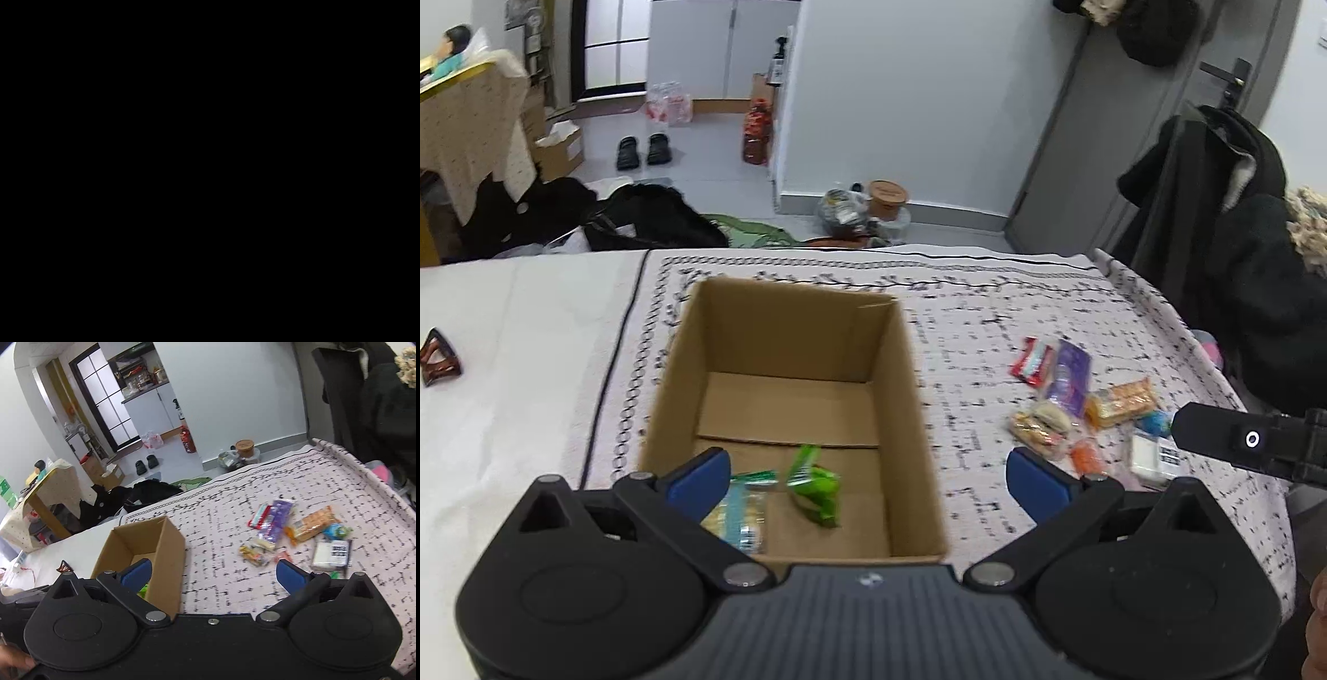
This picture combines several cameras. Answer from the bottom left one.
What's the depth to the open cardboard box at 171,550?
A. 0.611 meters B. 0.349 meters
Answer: B.
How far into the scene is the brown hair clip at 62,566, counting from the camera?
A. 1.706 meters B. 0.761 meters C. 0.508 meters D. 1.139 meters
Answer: C.
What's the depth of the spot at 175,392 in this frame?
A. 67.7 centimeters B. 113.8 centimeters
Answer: B.
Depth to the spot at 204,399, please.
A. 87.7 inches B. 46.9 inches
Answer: B.
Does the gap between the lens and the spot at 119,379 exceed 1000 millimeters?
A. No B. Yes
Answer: B.
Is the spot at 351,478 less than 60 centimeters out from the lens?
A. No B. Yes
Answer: B.
